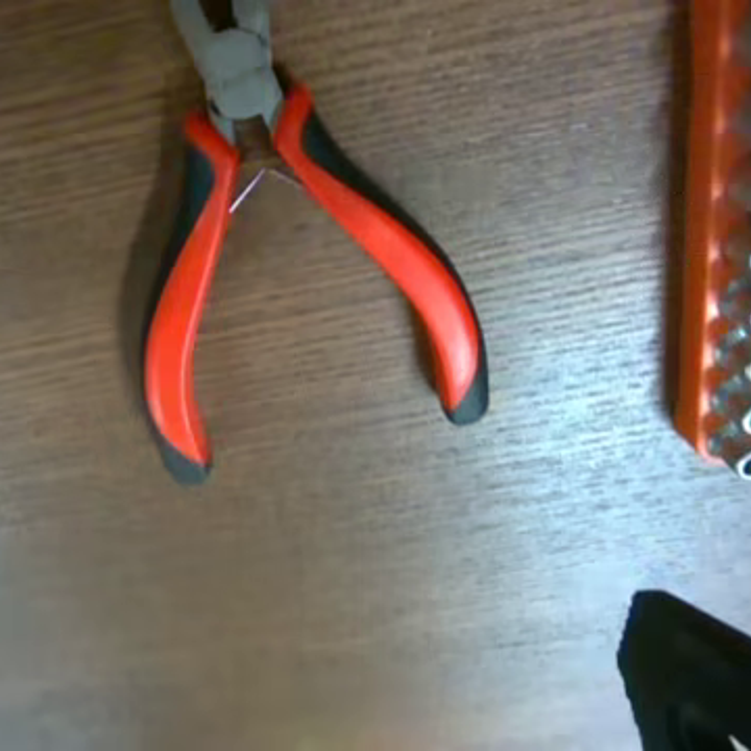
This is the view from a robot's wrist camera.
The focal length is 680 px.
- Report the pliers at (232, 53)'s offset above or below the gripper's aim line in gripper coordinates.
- 2.9 in up
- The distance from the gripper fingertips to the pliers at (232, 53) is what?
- 3.8 in
